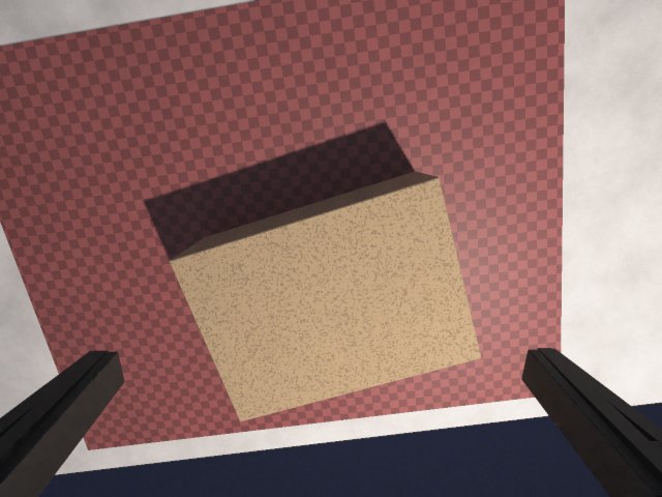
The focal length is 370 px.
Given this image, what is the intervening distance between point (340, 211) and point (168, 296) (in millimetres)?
216

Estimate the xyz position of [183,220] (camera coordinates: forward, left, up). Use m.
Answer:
(0.351, 0.142, 0.027)

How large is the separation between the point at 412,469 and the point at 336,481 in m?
0.304

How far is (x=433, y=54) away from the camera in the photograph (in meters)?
0.312

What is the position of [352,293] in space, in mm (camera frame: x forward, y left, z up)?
(282, -16, -35)

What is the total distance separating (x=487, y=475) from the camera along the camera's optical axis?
144.5 cm

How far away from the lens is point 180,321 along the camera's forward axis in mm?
378

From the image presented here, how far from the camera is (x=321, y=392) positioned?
0.305m

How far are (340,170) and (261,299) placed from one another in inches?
5.48

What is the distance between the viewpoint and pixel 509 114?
12.73 inches

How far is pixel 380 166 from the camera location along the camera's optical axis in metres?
0.336

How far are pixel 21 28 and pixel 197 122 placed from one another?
0.536ft

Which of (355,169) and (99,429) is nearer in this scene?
(355,169)

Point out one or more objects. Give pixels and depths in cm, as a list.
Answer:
- box (331, 296): 28.3 cm

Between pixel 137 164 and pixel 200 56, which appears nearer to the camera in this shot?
pixel 200 56

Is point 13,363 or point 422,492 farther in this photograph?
point 422,492

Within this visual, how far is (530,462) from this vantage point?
4.680 ft

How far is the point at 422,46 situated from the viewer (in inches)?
12.22
